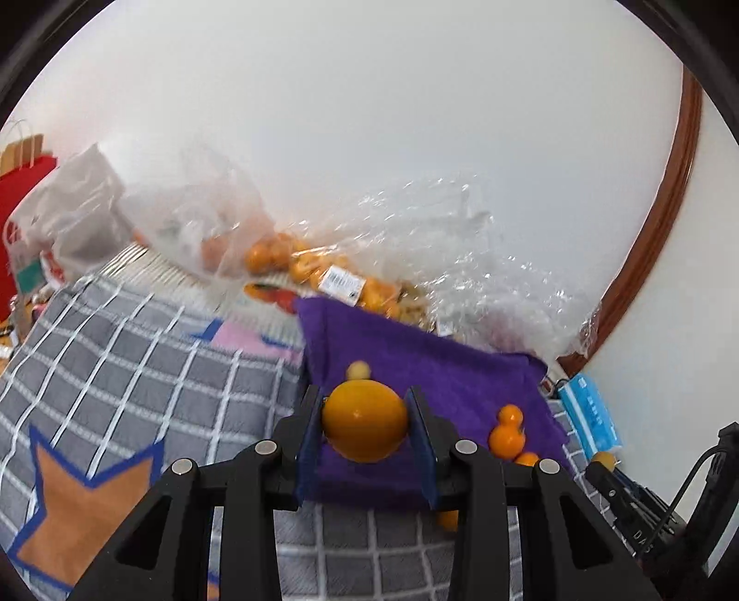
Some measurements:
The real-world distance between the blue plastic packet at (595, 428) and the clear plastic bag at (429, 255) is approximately 39.4cm.
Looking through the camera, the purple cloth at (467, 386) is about 34.5cm away.
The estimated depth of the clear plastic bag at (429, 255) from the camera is 40.0cm.
